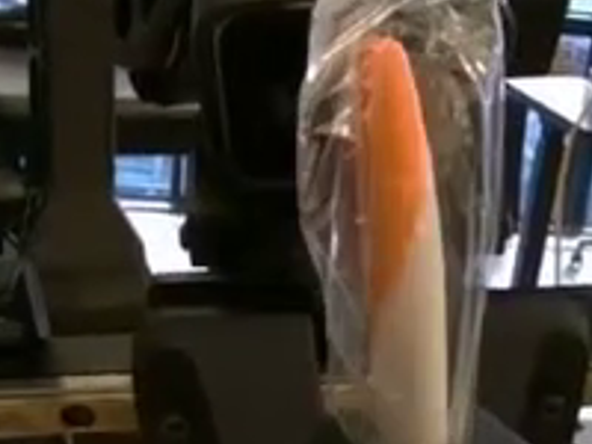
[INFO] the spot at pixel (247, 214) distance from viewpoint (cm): 17
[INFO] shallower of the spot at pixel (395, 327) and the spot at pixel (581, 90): spot at pixel (395, 327)
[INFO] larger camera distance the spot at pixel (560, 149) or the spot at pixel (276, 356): spot at pixel (560, 149)
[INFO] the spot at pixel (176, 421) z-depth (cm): 15
